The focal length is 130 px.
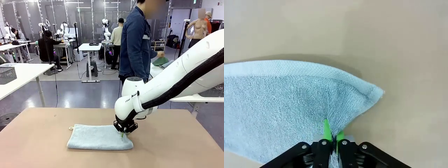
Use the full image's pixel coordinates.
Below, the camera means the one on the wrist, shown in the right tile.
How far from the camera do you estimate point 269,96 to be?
0.133 m

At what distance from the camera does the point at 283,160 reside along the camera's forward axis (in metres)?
0.074

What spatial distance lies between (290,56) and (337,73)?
59 mm

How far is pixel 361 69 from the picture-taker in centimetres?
13.3

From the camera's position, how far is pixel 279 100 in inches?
5.25

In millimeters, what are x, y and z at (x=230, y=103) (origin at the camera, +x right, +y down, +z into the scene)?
(-159, 25, 141)

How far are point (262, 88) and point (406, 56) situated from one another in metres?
0.169

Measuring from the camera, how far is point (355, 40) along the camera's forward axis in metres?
0.124

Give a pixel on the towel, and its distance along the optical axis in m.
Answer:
(276, 105), 0.135 m

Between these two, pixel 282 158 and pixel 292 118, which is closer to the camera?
pixel 282 158

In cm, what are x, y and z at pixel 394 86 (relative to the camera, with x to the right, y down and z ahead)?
(6.7, 0.0, 13.6)

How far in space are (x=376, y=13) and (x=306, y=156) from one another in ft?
0.485

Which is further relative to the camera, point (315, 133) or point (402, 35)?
point (315, 133)

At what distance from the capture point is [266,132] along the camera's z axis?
0.148m

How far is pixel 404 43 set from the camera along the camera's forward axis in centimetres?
11.9

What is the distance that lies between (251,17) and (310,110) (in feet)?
0.469

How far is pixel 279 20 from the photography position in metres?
0.122

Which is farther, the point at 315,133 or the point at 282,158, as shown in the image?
the point at 315,133
